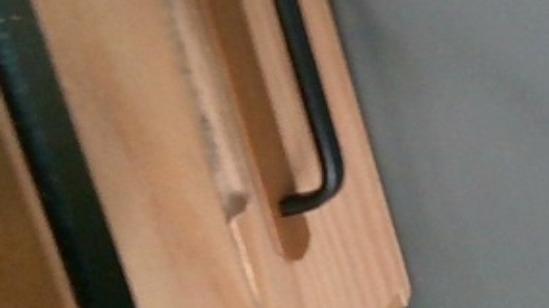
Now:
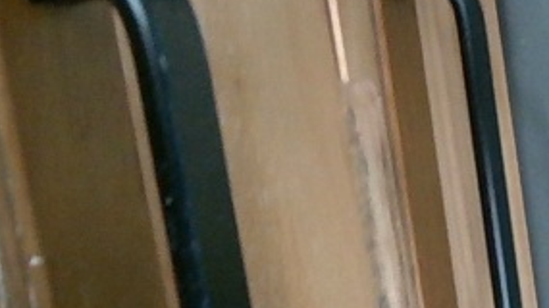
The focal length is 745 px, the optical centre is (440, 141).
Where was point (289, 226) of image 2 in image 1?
[91, 23]
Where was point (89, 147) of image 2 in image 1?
out of view
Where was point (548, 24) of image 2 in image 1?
out of view
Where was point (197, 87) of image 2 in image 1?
out of view
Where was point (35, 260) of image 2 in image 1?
out of view
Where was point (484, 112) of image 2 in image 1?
out of view
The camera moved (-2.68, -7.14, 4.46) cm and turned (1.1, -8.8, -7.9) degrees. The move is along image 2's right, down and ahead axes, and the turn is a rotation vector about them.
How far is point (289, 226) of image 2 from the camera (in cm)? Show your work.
Same point in image 1: (91, 23)
Lens distortion: small
Corrected for the turn = (91, 23) rotated by (-1.1, 8.8, 7.9) degrees = (240, 7)
Shift in y = 7 - 226 = -219 px
Pixels from centre = 7 - 141 = -134 px
Depth = (focal length * move down - pixels from centre * move ahead) / shift = (745 * (-7.14) - (-134) * 4.46) / (-219) = (-5319.3 - (-597.64)) / (-219) = -4721.66 / (-219) = 21.6 cm
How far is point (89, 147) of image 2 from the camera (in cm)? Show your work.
Same point in image 1: out of view, so can't triangulate
Estimated depth ~ 15.0 cm
